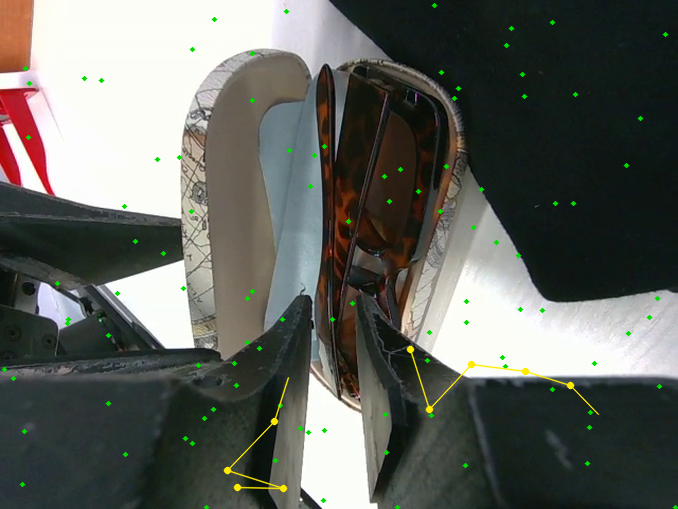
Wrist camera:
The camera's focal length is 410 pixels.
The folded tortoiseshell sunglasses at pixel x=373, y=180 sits 2 inches from the gripper's fingertips.
